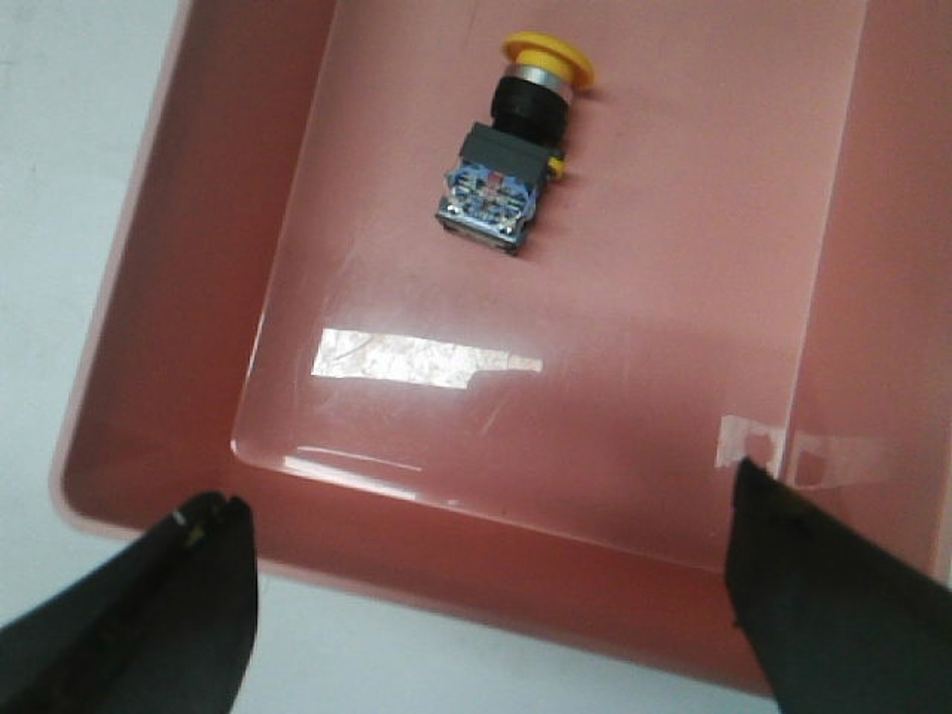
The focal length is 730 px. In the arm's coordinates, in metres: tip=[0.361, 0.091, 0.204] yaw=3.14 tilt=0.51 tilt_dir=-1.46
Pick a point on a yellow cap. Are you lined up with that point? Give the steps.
Yellow cap: pixel (540, 51)
Spot straight below the gripper: (515, 485)
Error right in the picture ≈ 0.016 m
Error up in the picture ≈ 0.165 m
Picture right, in the arm's axes = (cos(yaw), sin(yaw)) = (cos(3.14), sin(3.14)) = (-1.000, 0.002)
Picture up, in the arm's axes = (-sin(yaw), cos(yaw)) = (-0.002, -1.000)
Move = error right × picture right + error up × picture up = 0.016 × (-1.000, 0.002) + 0.165 × (-0.002, -1.000) = (-0.016, -0.165) m
Goal = tip + move = (0.361, 0.091) + (-0.016, -0.165) = (0.345, -0.074) m
Length of the move = √((-0.016)² + (-0.165)²) = 0.166 m
Lined up (within 0.02 m)? 0.166 ≥ 0.02, so no
